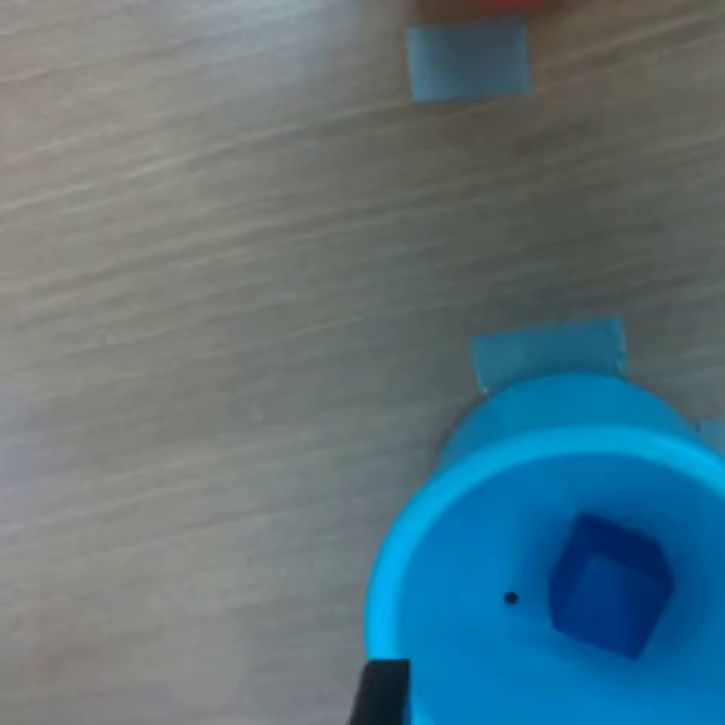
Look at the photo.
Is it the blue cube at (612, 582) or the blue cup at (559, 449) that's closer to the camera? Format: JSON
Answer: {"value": "blue cup"}
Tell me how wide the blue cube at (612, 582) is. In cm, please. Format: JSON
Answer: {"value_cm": 3.3}
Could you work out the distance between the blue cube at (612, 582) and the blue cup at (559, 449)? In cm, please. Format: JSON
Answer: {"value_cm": 7.0}
